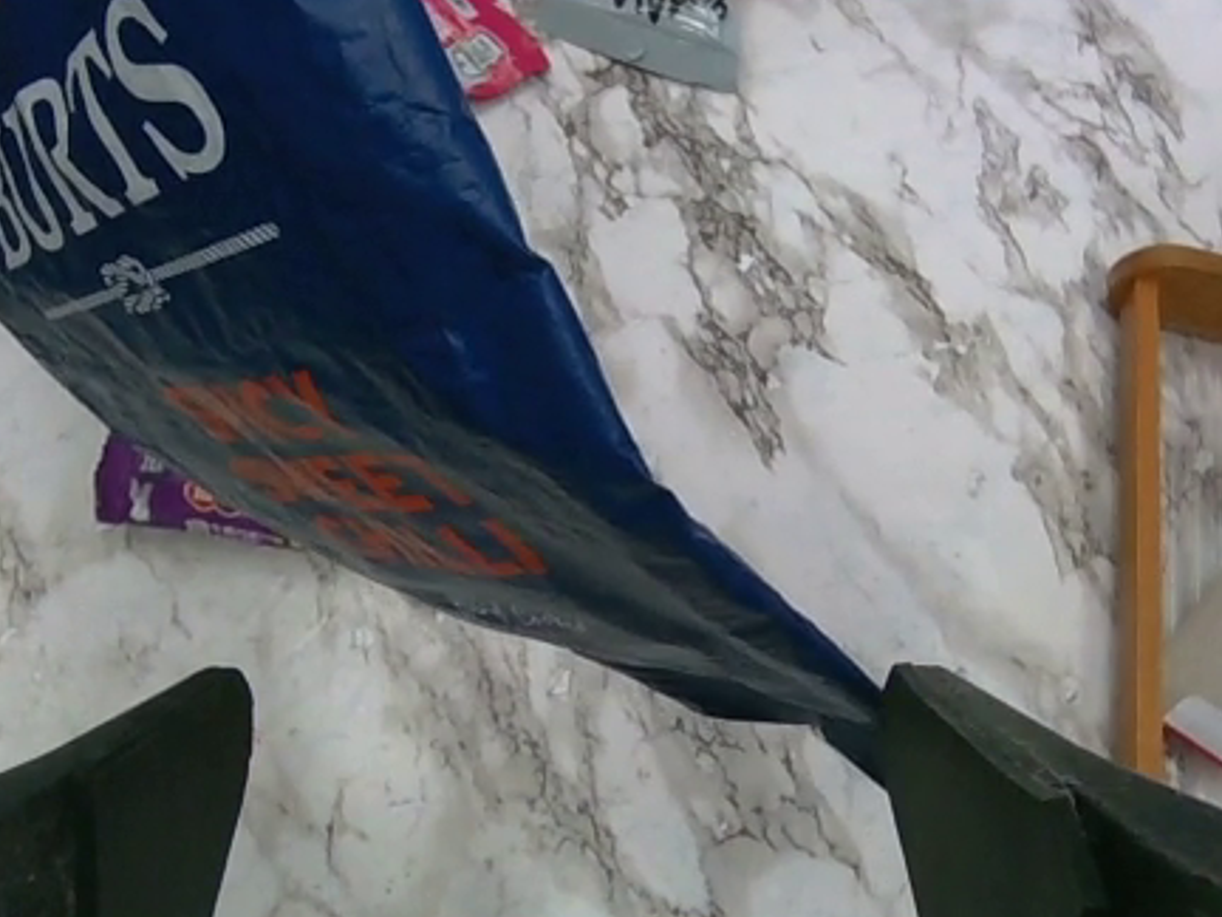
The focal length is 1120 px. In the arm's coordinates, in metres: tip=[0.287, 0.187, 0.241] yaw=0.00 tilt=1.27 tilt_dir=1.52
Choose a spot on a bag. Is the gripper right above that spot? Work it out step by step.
Bag: pixel (205, 151)
Going straight down, the gripper lands at: (474, 874)
Offset right in the image ≈ -0.045 m
Offset up in the image ≈ 0.047 m
Image right, in the arm's axes = (cos(yaw), sin(yaw)) = (cos(0.00), sin(0.00)) = (1.000, 0.000)
Image up, in the arm's axes = (-sin(yaw), cos(yaw)) = (0.000, 1.000)
Move = offset right × image right + offset up × image up = -0.045 × (1.000, 0.000) + 0.047 × (0.000, 1.000) = (-0.045, 0.047) m
Target = tip + move = (0.287, 0.187) + (-0.045, 0.047) = (0.242, 0.234) m
Distance to move = √((-0.045)² + 0.047²) = 0.065 m
Lined up (within 0.02 m)? 0.065 ≥ 0.02, so no
